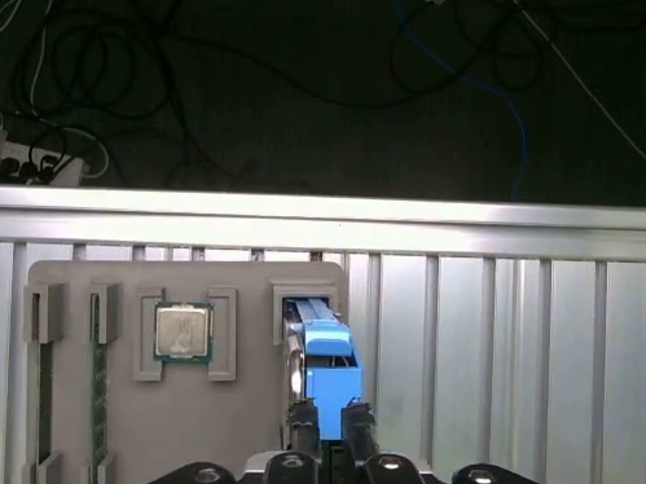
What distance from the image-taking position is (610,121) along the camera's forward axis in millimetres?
1247

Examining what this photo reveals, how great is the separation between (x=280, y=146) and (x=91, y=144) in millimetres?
434

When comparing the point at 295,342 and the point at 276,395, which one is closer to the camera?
the point at 295,342

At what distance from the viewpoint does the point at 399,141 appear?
1.20m

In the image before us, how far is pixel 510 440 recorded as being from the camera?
36.2 centimetres

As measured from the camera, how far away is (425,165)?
3.963 ft

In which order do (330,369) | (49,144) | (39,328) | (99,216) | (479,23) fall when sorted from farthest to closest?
1. (479,23)
2. (49,144)
3. (99,216)
4. (39,328)
5. (330,369)

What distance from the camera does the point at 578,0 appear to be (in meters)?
1.23

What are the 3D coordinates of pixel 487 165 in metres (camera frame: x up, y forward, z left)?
(0.182, 1.223, -0.385)

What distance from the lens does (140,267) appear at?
0.33 metres

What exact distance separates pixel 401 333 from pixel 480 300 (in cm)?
5.9

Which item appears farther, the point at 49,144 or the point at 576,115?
the point at 576,115

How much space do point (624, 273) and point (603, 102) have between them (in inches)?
41.32

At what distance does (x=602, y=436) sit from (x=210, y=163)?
0.96 m

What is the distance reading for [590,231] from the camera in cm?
36.7

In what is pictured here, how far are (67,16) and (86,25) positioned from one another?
1.90 inches

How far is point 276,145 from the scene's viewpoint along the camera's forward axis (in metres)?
1.17

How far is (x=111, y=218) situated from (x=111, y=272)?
3.7cm

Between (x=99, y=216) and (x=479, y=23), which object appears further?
(x=479, y=23)

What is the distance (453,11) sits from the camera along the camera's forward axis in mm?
1202

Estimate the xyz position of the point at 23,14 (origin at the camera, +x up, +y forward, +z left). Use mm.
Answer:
(528, 1124, 694)

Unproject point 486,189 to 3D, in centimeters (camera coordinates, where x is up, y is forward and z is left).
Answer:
(12.4, 122.5, -38.2)

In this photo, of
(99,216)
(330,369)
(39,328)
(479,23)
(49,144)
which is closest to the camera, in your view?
(330,369)
